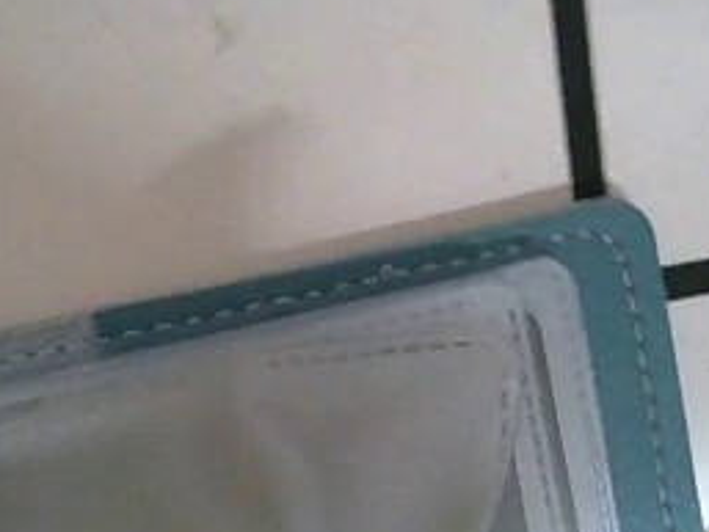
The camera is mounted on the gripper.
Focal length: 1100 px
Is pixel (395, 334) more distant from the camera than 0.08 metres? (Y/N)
Y
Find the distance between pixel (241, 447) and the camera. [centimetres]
10.4 centimetres
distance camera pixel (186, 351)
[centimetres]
10.6 centimetres
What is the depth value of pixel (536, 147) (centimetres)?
11.5 centimetres
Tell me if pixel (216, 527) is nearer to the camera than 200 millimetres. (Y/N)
Y
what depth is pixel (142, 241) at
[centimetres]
10.9 centimetres
